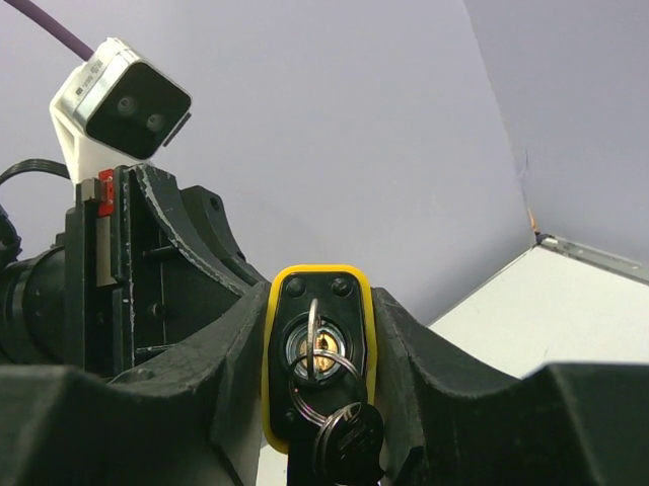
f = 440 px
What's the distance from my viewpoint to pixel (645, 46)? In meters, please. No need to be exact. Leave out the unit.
0.50

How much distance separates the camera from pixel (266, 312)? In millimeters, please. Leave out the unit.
125

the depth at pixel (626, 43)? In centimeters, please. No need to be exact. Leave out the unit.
52

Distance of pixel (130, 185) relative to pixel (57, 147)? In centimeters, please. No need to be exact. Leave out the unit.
47

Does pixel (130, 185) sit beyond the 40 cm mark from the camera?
No.

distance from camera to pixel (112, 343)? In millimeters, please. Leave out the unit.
160

